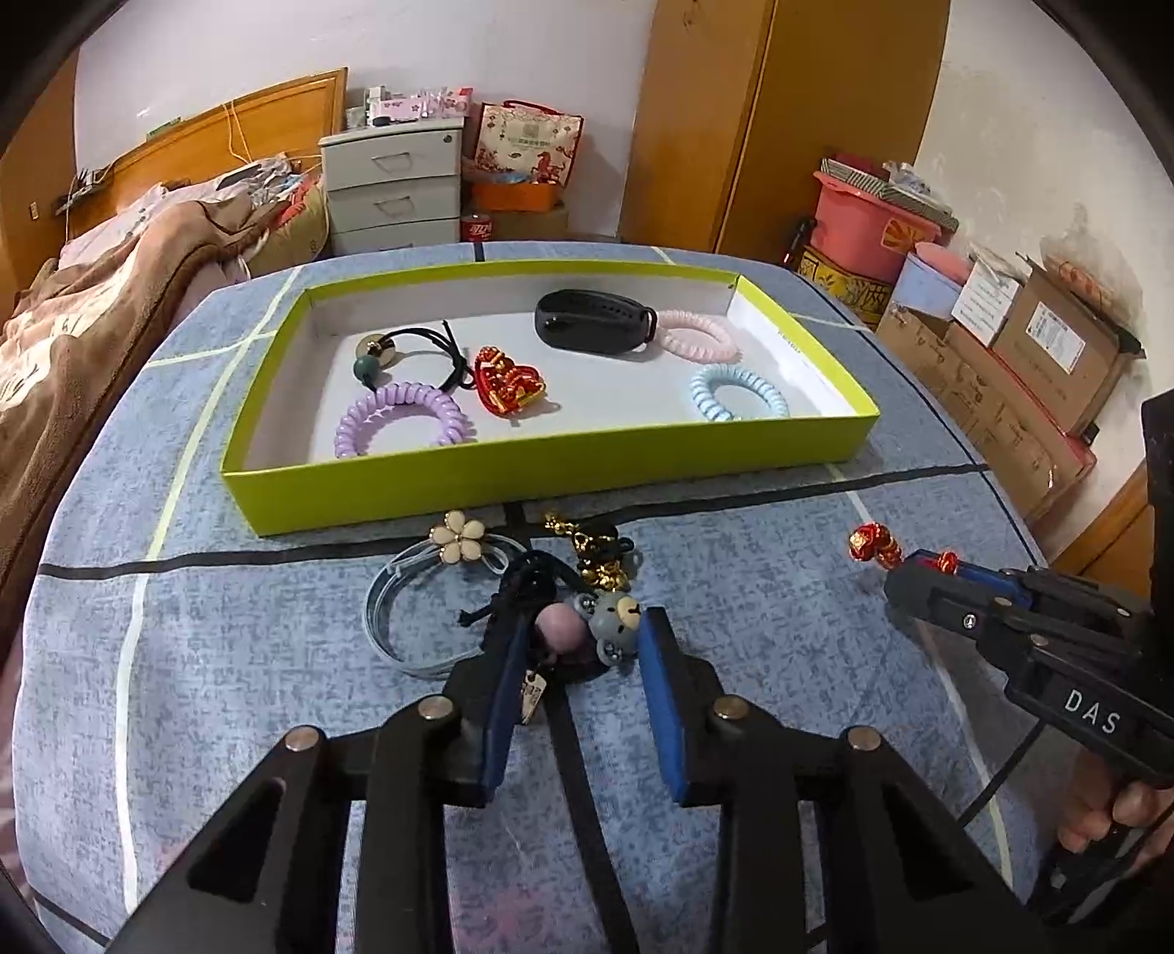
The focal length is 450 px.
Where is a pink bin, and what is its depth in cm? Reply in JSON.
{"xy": [870, 236], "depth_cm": 71.8}
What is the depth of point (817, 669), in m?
0.132
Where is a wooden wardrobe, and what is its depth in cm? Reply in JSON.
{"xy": [748, 160], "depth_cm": 74.5}
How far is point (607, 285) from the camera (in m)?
0.252
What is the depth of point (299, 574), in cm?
13.0
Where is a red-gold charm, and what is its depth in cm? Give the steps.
Position in the image: (507, 385)
Opposite edges: (490, 411), (515, 365)
Size in the image = √((515 - 490)² + (411 - 365)²) = 52 px
True size ≈ 2.2 cm
Depth = focal length × true size / size in the image = 450 × 2.2 / 52 = 19.0 cm
